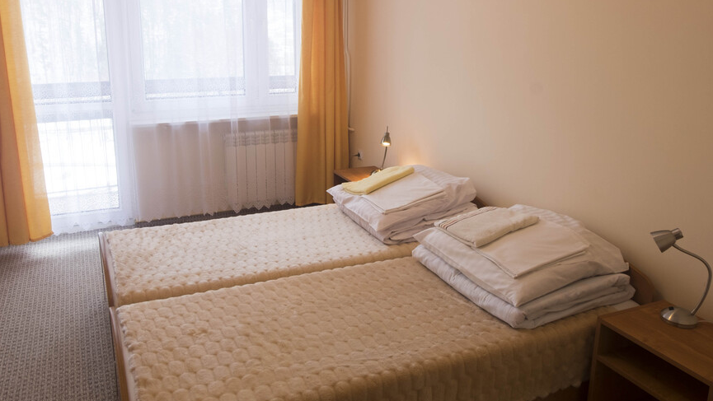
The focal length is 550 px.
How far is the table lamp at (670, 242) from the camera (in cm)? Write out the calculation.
Edges: (678, 228), (691, 328)
Real size ~ 36.9 cm
Size in the image = sqrt((691 - 678)**2 + (328 - 228)**2) = 101 px
Depth = focal length * real size / size in the image = 550 * 36.9 / 101 = 200.9 cm
